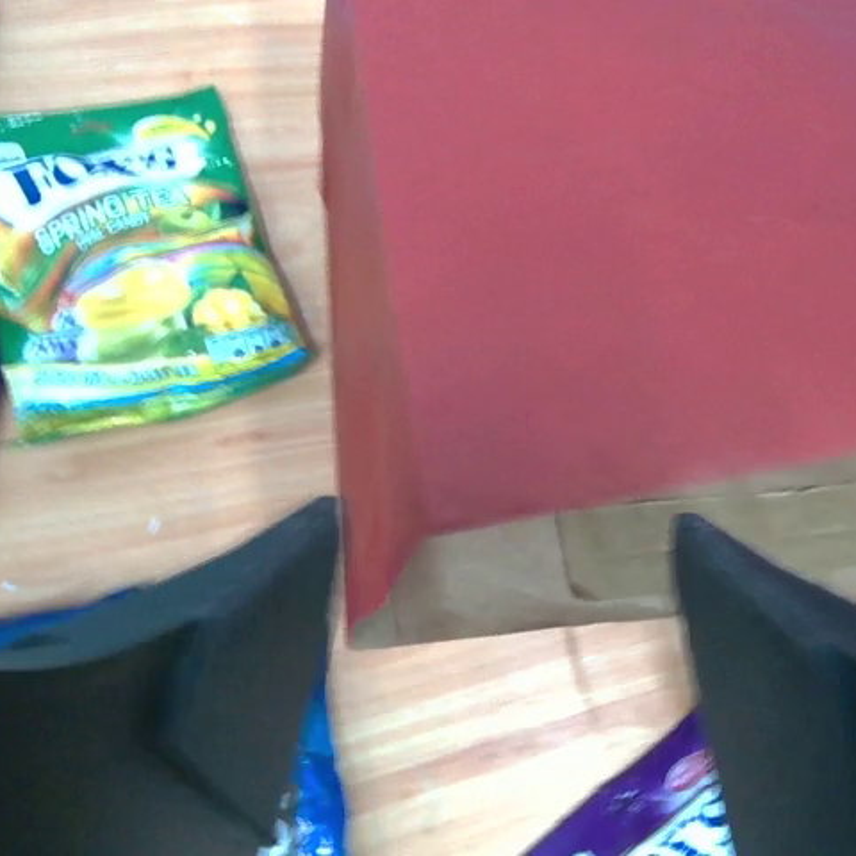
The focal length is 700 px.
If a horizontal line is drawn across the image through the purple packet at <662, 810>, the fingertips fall above it.
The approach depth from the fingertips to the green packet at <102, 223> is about 19.4 centimeters.
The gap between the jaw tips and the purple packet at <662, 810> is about 24.8 centimeters.
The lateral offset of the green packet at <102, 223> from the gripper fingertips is 19.2 centimeters left.
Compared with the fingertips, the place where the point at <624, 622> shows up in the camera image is lower.
